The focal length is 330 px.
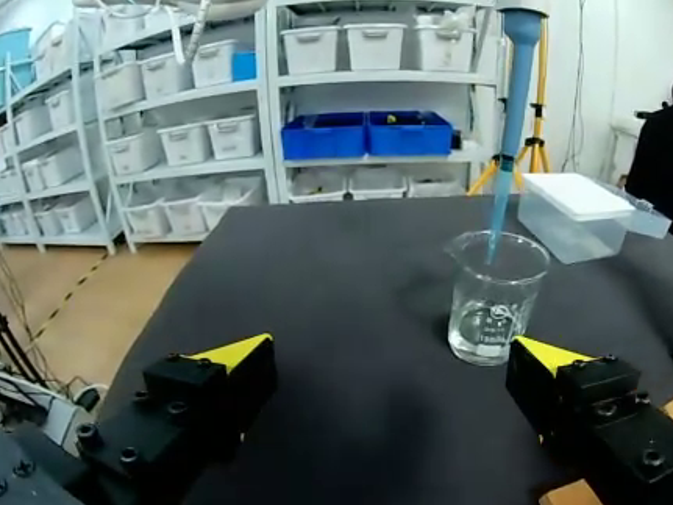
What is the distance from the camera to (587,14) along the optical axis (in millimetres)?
1364

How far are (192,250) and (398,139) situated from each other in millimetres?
1395

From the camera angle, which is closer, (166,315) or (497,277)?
(497,277)

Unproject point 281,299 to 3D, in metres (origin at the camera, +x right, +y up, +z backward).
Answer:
(-0.053, -0.045, -0.311)

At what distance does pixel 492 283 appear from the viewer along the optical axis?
173 millimetres

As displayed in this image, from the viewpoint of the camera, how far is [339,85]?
74.84 inches

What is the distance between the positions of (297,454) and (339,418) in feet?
0.124

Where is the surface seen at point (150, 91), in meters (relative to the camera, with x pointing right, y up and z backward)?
(-1.105, 0.862, -1.503)

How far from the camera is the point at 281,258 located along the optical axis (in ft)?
1.231

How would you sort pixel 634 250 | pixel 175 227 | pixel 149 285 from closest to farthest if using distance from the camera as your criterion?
pixel 634 250, pixel 149 285, pixel 175 227

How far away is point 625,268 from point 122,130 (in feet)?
9.319

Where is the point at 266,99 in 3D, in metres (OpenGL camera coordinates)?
(-0.372, 0.741, -1.489)

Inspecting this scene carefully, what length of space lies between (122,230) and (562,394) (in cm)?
282.3

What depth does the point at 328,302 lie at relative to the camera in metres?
0.301

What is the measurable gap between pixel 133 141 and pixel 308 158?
109.9cm

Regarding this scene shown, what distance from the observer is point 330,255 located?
1.221 ft

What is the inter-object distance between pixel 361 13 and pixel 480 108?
94.6 cm

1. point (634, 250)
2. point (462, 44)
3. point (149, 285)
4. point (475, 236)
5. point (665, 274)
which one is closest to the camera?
point (475, 236)

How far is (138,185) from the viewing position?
80.66 inches

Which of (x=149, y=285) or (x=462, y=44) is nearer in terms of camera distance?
(x=462, y=44)

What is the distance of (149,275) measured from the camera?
1.753 m

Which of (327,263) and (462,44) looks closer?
(327,263)

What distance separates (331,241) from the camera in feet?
1.311
